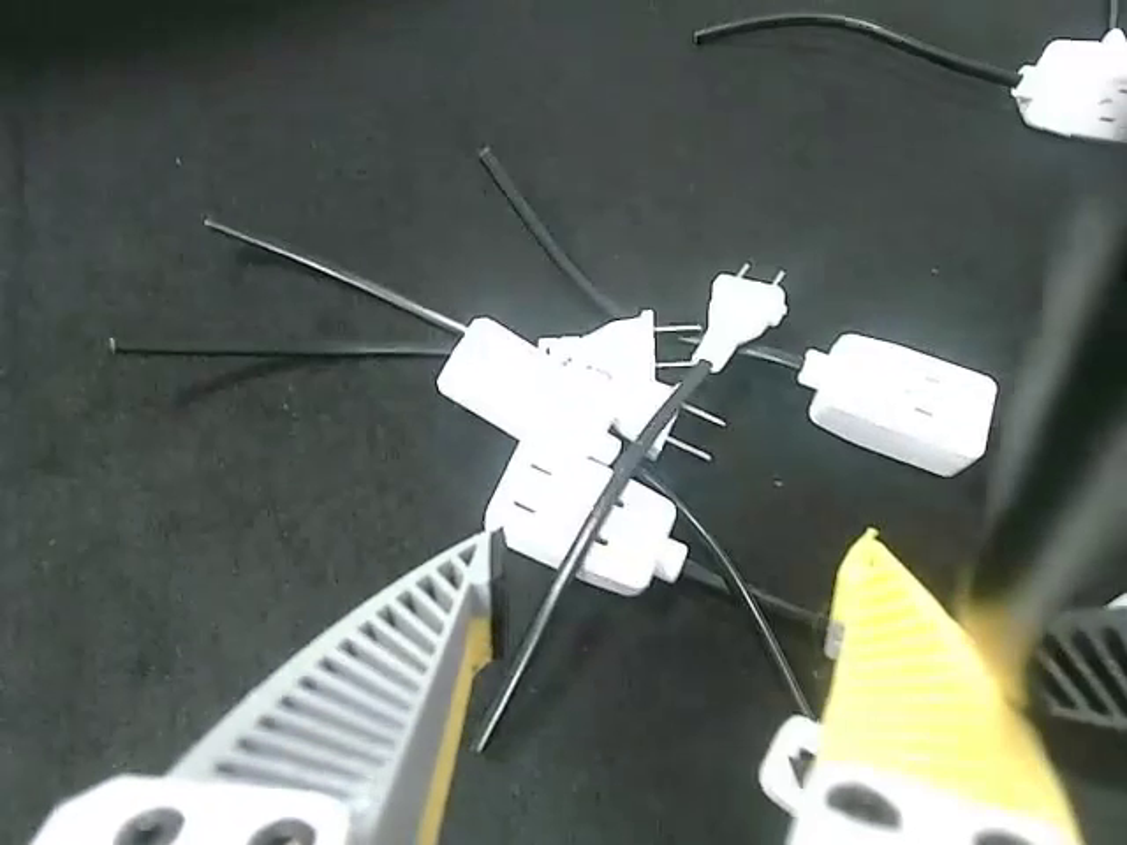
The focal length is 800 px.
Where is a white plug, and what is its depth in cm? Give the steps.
Pixel: (893, 400)
Opposite edges: (878, 451), (913, 350)
Span in the image = √((913 − 878)² + (451 − 350)²) = 107 px
Actual span ≈ 3.3 cm
Depth = focal length × actual span ÷ span in the image = 800 × 3.3 ÷ 107 = 24.7 cm
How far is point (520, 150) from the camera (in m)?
0.296
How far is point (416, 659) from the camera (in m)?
0.097
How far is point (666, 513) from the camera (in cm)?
22.8
